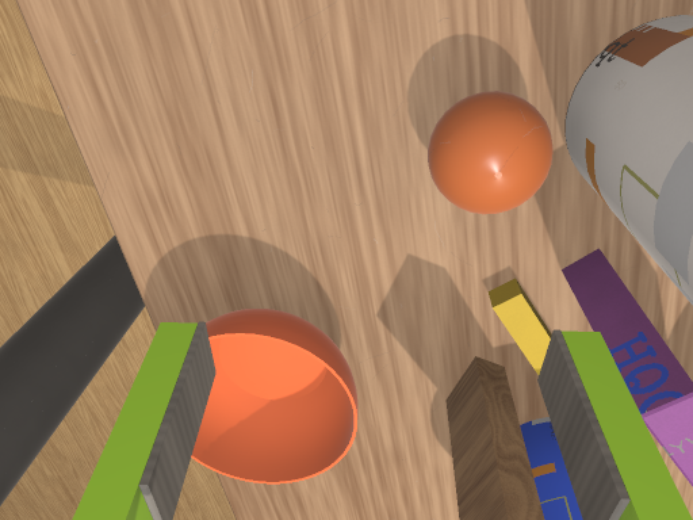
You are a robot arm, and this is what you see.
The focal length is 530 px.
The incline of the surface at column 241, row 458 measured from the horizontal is 82 degrees.
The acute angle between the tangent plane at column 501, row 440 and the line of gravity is 0 degrees.
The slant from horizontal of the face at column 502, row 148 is 23 degrees.
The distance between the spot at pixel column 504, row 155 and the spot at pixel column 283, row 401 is 0.17 m.
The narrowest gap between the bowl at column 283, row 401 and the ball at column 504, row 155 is 0.08 m.
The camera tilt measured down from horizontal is 60 degrees.
